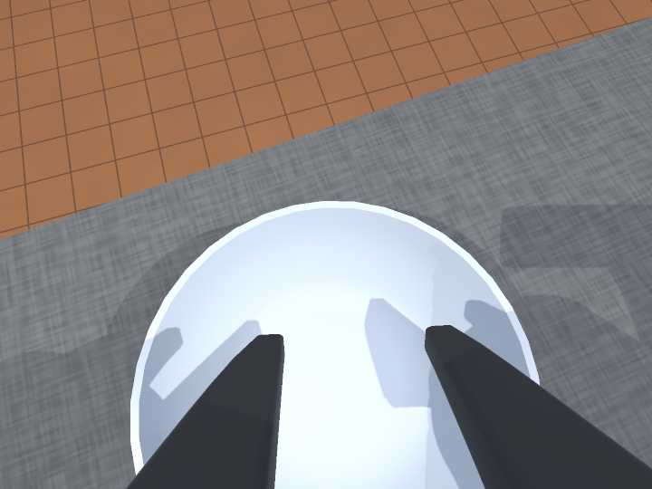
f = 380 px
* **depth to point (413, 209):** 19.7cm
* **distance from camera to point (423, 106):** 21.5cm
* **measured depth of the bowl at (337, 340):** 17.3cm
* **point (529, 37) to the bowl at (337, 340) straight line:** 21.3cm
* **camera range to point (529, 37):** 23.1cm
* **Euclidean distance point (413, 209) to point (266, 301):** 8.7cm
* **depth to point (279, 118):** 21.5cm
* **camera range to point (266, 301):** 17.3cm
